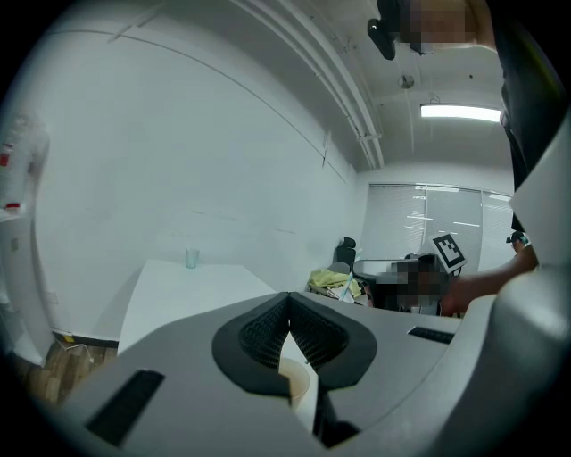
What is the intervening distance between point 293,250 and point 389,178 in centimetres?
229.0

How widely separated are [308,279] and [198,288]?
1.439 meters

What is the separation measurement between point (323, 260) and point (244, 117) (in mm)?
1887

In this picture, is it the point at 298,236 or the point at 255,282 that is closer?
the point at 255,282

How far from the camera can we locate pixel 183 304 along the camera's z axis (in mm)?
350

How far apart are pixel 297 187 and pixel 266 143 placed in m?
0.520

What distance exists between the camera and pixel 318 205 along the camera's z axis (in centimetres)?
162.0

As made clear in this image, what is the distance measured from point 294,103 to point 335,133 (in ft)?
3.048

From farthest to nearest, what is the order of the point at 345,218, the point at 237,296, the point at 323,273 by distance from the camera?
1. the point at 345,218
2. the point at 323,273
3. the point at 237,296

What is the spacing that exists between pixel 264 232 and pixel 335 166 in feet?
5.013

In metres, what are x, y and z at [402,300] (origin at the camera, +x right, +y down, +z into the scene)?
(0.182, 0.113, 0.155)

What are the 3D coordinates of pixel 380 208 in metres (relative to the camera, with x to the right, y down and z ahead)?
(1.728, -0.351, 2.154)

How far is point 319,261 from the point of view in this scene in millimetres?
1825

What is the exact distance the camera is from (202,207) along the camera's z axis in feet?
2.492

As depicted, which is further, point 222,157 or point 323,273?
point 323,273

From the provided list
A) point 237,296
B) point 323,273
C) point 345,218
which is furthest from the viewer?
point 345,218

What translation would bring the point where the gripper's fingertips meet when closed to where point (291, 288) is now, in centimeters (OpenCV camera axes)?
(5.5, 65.2, 135.9)

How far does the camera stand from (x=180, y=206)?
66.5 centimetres

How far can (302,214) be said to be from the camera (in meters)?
1.441

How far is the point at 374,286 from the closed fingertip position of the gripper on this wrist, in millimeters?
156

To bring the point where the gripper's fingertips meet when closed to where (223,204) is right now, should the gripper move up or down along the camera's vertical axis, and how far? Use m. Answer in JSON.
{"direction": "up", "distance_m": 0.207}

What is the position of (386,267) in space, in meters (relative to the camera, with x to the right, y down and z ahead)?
(0.150, 0.059, 0.169)

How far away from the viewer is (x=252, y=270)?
1.080 metres

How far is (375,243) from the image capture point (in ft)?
6.987

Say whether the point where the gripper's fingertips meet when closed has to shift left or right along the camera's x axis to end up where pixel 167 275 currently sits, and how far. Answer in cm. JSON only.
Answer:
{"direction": "left", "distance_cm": 53.8}

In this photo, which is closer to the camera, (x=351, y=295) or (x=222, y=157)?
(x=222, y=157)

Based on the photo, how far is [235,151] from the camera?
843mm
